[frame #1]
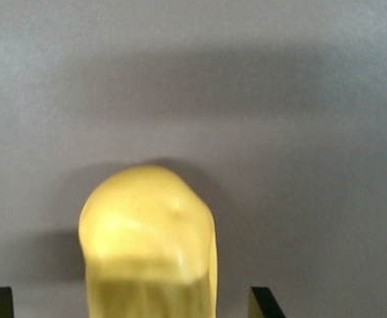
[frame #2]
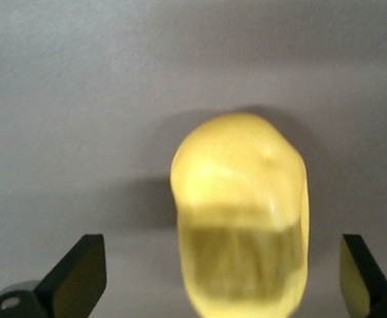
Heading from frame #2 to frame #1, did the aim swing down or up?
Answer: up
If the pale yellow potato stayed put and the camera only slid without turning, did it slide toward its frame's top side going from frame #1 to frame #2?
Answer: no
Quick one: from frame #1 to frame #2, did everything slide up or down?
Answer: up
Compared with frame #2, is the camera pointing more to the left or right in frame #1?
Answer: right
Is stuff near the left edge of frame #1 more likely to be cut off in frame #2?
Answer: no
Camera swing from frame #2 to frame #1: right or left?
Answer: right
